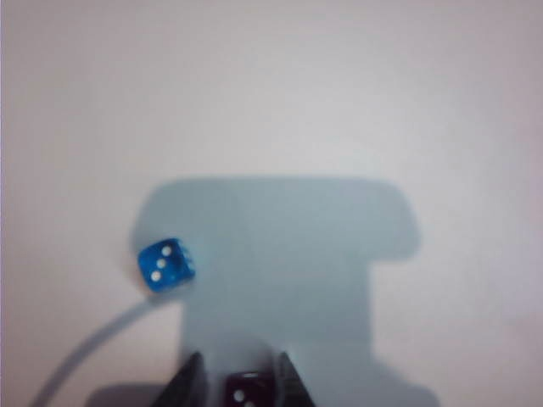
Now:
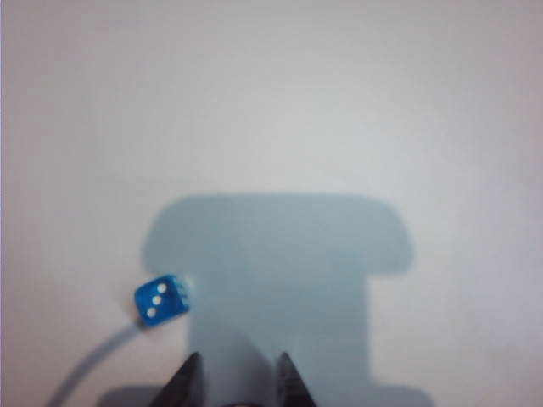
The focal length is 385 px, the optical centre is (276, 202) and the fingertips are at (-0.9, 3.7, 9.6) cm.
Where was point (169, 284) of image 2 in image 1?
[174, 247]
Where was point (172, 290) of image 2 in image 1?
[178, 254]
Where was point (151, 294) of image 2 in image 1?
[155, 257]
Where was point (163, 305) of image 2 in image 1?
[168, 269]
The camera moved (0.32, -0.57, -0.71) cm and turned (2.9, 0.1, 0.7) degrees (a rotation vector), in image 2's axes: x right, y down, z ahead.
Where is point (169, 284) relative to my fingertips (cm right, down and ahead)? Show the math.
Match in image 1: (174, 247)
Lens distortion: small
Without the rotation = (174, 247) rotated by (-2.9, -0.1, -0.7) degrees = (173, 268)
Parallax in y = 268 - 284 = -16 px
Pixels from centre = 268 - 202 = 66 px
Depth = (focal length * move down - pixels from centre * move ahead) / parallax = (385 * (-0.57) - 66 * (-0.71)) / (-16) = (-219.45 - (-46.86)) / (-16) = -172.59 / (-16) = 10.8 cm
Right of the camera = (x - centre x) * depth / focal length = (169 - 276) * 10.8 / 385 = -3.0 cm
Down from the camera = (y - centre y) * depth / focal length = (284 - 202) * 10.8 / 385 = 2.3 cm
From the fingertips = (right, down, depth) - fingertips = (-3.0, 2.3, 10.8) - (-0.9, 3.7, 9.6) = (-2.1, -1.4, 1.2) cm
Between the fingers? no
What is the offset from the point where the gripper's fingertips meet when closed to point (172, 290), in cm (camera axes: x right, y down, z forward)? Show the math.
Match in image 1: (178, 254)
Lens distortion: small
Without the rotation = (178, 254) rotated by (-2.9, -0.1, -0.7) degrees = (177, 275)
Parallax in y = 275 - 290 = -15 px
Pixels from centre = 275 - 202 = 73 px
Depth = (focal length * move down - pixels from centre * move ahead) / parallax = (385 * (-0.57) - 73 * (-0.71)) / (-15) = (-219.45 - (-51.83)) / (-15) = -167.62 / (-15) = 11.2 cm
Right of the camera = (x - centre x) * depth / focal length = (172 - 276) * 11.2 / 385 = -3.0 cm
Down from the camera = (y - centre y) * depth / focal length = (290 - 202) * 11.2 / 385 = 2.6 cm
From the fingertips = (right, down, depth) - fingertips = (-3.0, 2.6, 11.2) - (-0.9, 3.7, 9.6) = (-2.1, -1.1, 1.6) cm
Between the fingers? no
